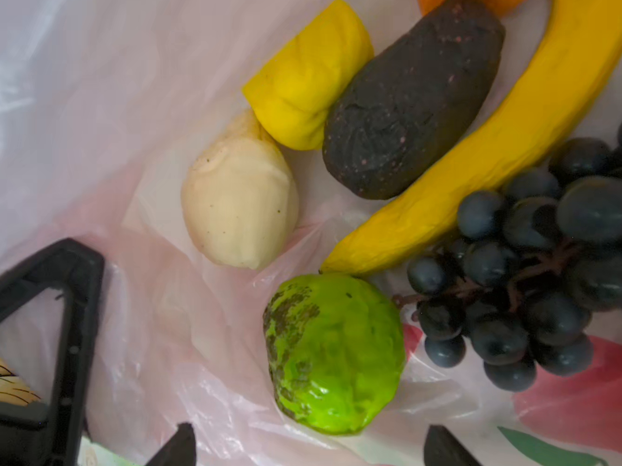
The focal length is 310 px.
Lining my fingers up with the banana @ (557, 89) takes a sideways move of 9.4 cm right.
To line the gripper up with the green fruit @ (334, 333), it needs to move 1.1 cm right.
Projected onto the approach axis, the distance from the fingertips to the banana @ (557, 89) comes to 7.0 cm.
